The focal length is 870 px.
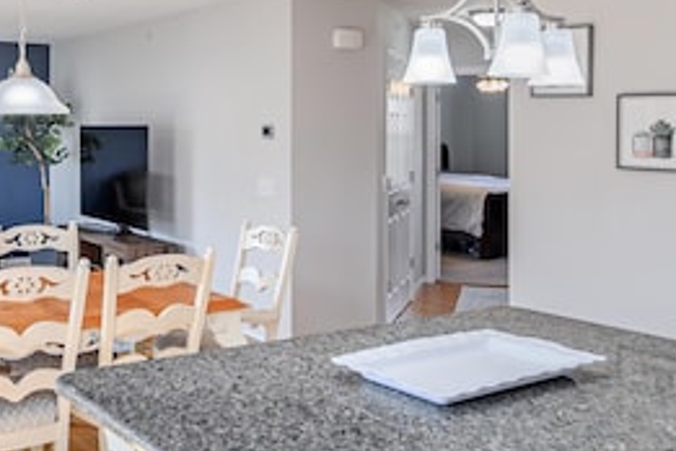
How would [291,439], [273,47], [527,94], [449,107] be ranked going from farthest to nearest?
[449,107]
[273,47]
[527,94]
[291,439]

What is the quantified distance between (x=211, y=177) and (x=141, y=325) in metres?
3.12

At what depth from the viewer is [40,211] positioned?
882cm

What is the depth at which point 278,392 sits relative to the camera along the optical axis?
1.88 m

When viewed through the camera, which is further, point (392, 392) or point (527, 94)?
point (527, 94)

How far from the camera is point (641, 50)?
4.04 m

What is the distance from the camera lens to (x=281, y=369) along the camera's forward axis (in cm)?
205

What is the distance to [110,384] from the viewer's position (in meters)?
1.89

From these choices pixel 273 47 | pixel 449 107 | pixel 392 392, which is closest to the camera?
pixel 392 392

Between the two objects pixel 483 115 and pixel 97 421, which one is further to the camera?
pixel 483 115

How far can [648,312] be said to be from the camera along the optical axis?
413 cm

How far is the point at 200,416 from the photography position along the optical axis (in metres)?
1.71

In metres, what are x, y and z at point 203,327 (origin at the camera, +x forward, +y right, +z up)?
(3.34, -0.52, -0.38)

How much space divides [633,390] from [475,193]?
767 centimetres

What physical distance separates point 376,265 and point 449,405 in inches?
159

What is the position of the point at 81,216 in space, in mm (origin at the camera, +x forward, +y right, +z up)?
(7690, -2327, 85)

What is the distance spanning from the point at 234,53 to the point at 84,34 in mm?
2865

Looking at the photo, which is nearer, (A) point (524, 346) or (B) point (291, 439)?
(B) point (291, 439)

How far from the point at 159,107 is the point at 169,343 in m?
3.58

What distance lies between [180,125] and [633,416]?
16.9ft

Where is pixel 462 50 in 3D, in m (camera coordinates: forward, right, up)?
(9.27, 1.30, 1.87)

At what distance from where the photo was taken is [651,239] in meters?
4.09

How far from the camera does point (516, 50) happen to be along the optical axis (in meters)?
1.89
